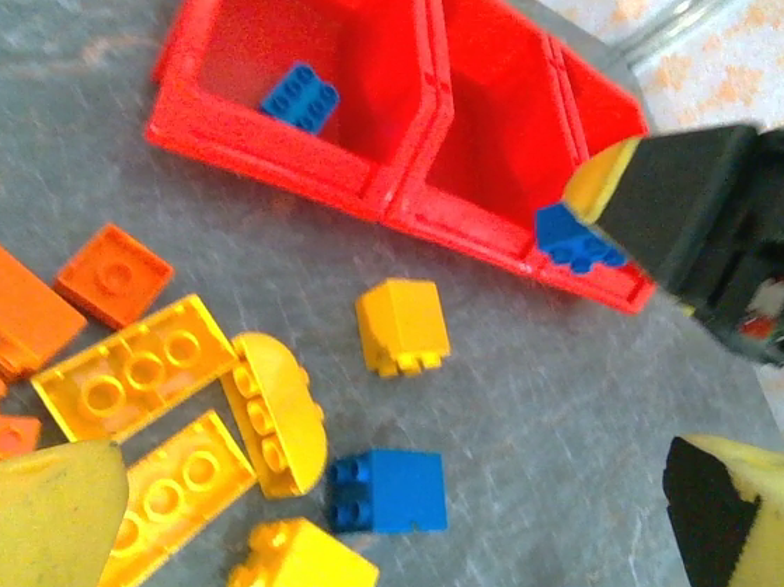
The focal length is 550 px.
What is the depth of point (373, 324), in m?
0.280
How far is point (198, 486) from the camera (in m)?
0.200
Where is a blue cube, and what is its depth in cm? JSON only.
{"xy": [570, 243], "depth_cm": 23.4}
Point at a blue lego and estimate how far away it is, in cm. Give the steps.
Location: (383, 491)
Endpoints: (328, 491), (443, 491)
Size in pixels = 443 − 328 = 115 px
True size ≈ 5.0 cm
Distance from the camera = focal length × true size ÷ size in pixels = 550 × 5.0 ÷ 115 = 23.9 cm
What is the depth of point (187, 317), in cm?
21.6
